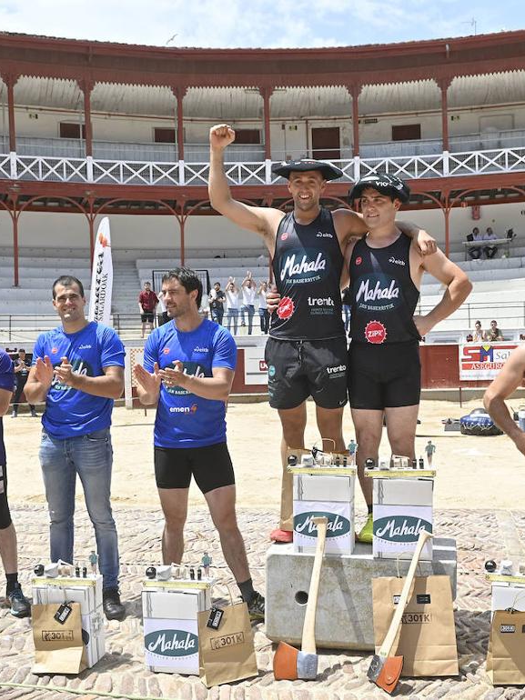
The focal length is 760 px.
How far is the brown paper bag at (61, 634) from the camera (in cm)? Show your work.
Edge pixels: (58, 603), (58, 674)
Real span ≈ 39.2 cm
Span in pixels = 674 - 603 = 71 px
Depth = focal length * real span / span in pixels = 760 * 39.2 / 71 = 419.6 cm
